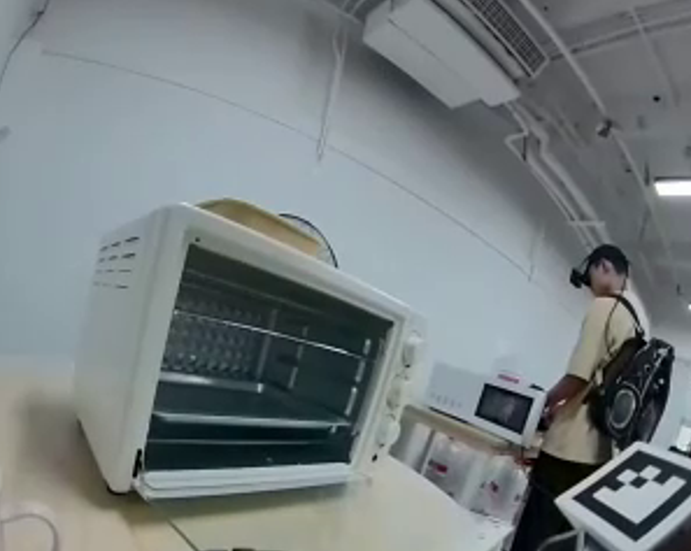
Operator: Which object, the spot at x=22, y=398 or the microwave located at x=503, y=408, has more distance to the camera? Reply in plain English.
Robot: The microwave located at x=503, y=408.
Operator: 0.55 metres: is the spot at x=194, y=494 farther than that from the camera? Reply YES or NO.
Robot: NO
